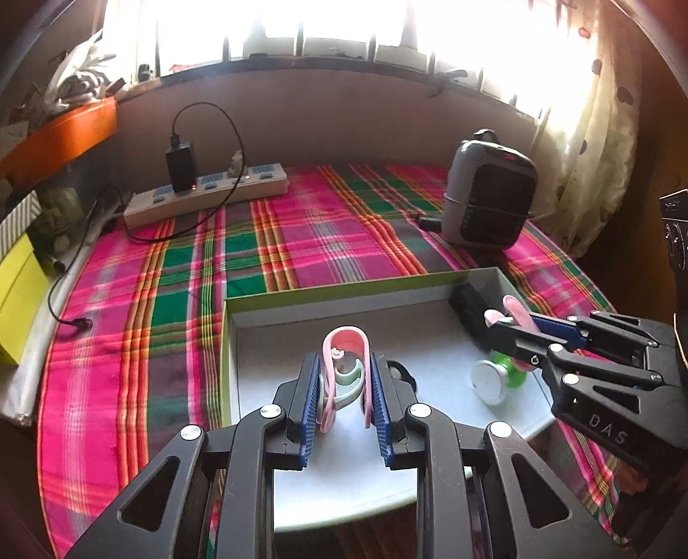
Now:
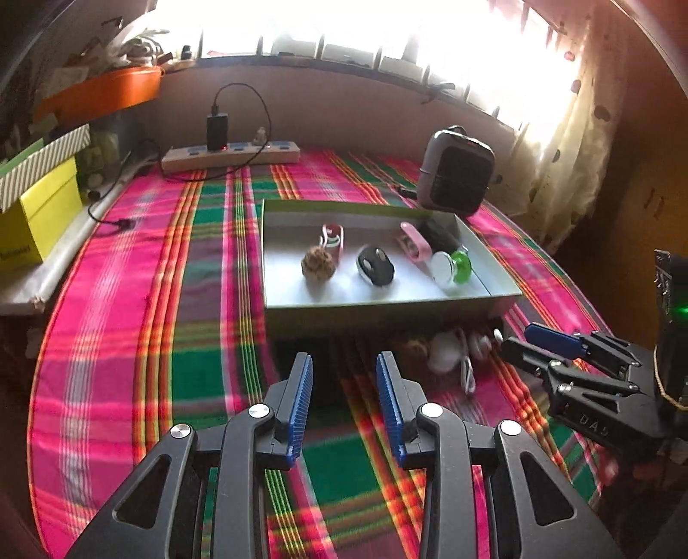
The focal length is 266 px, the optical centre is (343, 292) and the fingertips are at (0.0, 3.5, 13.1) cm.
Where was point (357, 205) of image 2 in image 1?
[364, 285]
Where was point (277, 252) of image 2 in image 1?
[256, 379]
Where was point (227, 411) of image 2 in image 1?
out of view
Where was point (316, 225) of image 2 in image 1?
[311, 320]
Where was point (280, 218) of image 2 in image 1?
[257, 318]
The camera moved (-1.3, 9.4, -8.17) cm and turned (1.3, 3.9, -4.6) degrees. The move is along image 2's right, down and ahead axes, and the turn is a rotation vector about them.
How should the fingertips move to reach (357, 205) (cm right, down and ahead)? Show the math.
In image 1: (364, 285)
Lens distortion: small
With the camera's turn undone = (364, 285) rotated by (-1.3, -3.9, 4.6) degrees = (346, 292)
Shift in y = 292 - 205 = 87 px
Pixels from centre = 292 - 292 = 0 px
Depth = (focal length * move down - pixels from centre * move ahead) / shift = (266 * 9.4 - 0 * (-8.17)) / 87 = (2500.4 - 0) / 87 = 2500.4 / 87 = 28.7 cm
Right of the camera ~ 1.6 cm
Down from the camera ~ -9.7 cm
From the fingertips = (right, down, depth) - fingertips = (1.6, -9.7, 28.7) - (0.0, 3.5, 13.1) = (1.6, -13.2, 15.6) cm
Between the fingers? no
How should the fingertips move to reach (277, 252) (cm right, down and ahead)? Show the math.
In image 1: (256, 379)
Lens distortion: small
With the camera's turn undone = (256, 379) rotated by (-1.3, -3.9, 4.6) degrees = (227, 380)
Shift in y = 380 - 252 = 128 px
Pixels from centre = 380 - 292 = 88 px
Depth = (focal length * move down - pixels from centre * move ahead) / shift = (266 * 9.4 - 88 * (-8.17)) / 128 = (2500.4 - (-718.96)) / 128 = 3219.36 / 128 = 25.2 cm
Right of the camera ~ -6.4 cm
Down from the camera ~ -3.9 cm
From the fingertips = (right, down, depth) - fingertips = (-6.4, -3.9, 25.2) - (0.0, 3.5, 13.1) = (-6.4, -7.4, 12.1) cm
Between the fingers? no
